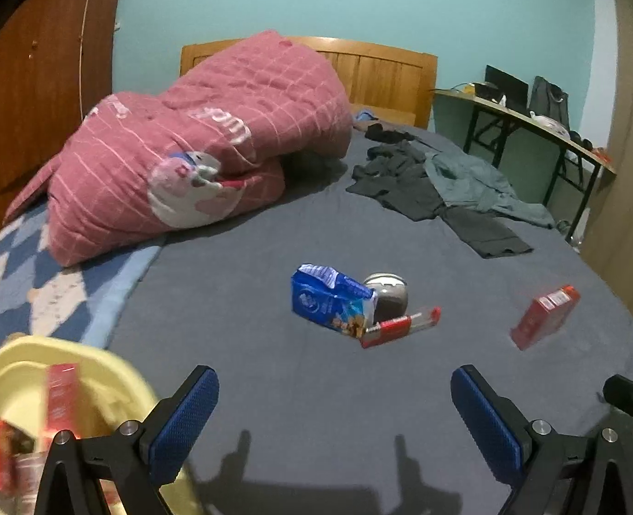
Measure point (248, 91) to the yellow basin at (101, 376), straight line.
~48.1 centimeters
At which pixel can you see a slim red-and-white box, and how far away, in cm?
(400, 328), 27.6 centimeters
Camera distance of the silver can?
~28.6 centimeters
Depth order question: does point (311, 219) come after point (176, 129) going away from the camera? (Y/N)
Y
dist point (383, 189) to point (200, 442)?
~51.6 centimeters
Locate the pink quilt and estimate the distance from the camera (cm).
(193, 150), 33.5 centimeters
